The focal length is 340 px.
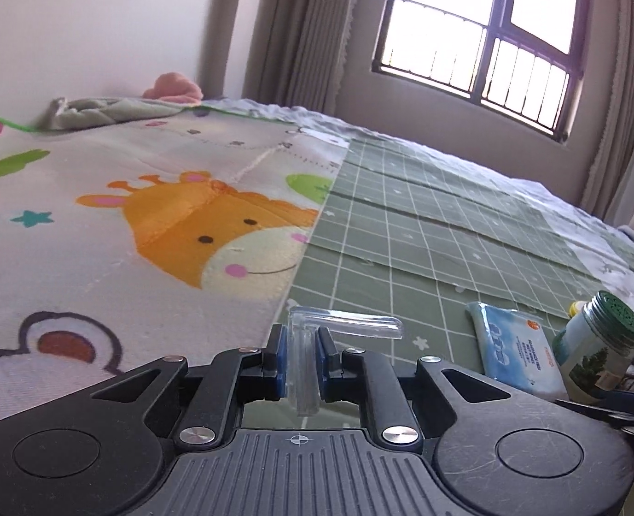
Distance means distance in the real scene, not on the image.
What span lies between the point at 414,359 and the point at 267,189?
0.979ft

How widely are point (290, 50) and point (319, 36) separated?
192 mm

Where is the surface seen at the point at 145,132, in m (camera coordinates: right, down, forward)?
(-0.336, -0.248, 0.586)

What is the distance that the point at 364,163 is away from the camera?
683mm

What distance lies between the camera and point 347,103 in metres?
1.945

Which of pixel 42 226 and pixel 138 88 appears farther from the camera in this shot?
pixel 138 88

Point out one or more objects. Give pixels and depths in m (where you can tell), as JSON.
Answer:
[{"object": "green mat", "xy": [435, 243], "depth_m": 0.418}, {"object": "clear L-shaped guard", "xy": [320, 335]}]

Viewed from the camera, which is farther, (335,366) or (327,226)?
(327,226)

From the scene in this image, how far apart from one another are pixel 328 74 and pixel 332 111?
0.759 feet

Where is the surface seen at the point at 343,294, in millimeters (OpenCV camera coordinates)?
(22, 30, 280)

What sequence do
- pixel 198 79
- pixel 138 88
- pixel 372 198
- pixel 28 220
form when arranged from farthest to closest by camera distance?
pixel 198 79 > pixel 138 88 > pixel 372 198 > pixel 28 220

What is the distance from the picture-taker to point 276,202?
0.411 m

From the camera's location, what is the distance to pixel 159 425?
6.7 cm

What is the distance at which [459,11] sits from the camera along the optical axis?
5.250 feet

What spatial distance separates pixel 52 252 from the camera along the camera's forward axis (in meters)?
0.222

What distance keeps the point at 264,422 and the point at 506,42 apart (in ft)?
7.848

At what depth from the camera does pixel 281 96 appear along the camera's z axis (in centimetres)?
188.6

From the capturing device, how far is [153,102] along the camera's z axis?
2.428ft
